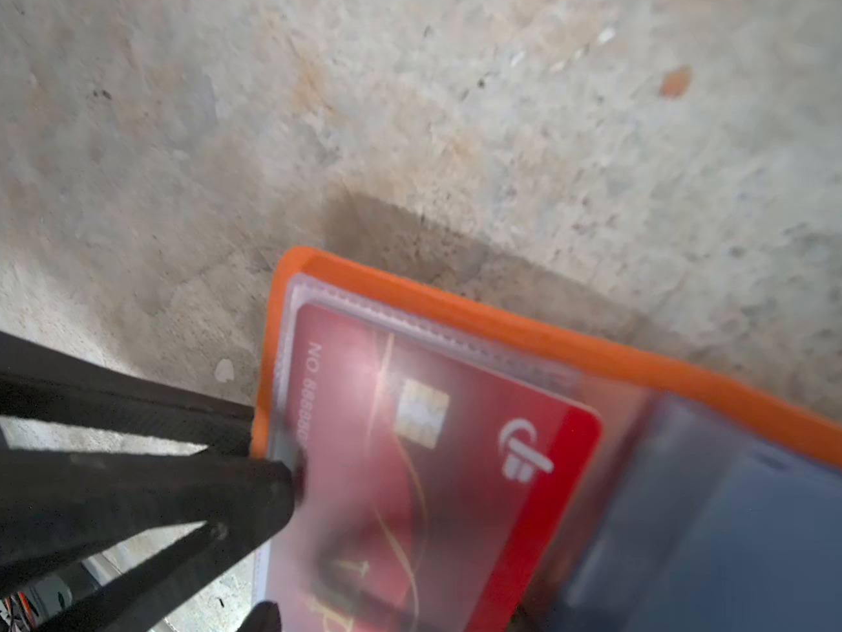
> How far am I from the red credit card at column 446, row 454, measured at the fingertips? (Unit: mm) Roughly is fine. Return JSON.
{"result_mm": 44}
